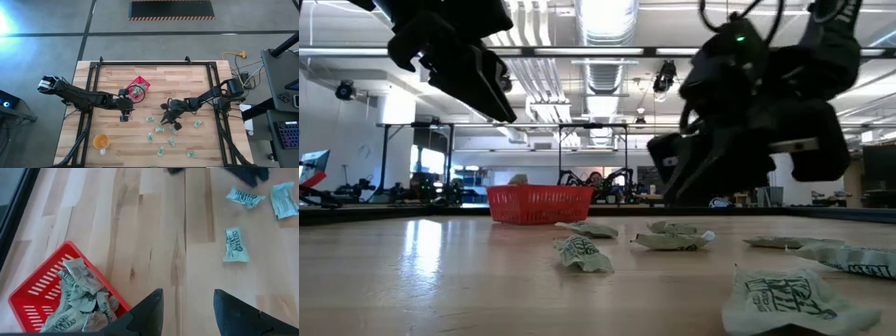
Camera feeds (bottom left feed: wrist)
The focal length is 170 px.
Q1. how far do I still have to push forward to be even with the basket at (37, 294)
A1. 12.4 centimeters

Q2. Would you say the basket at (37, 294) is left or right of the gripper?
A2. left

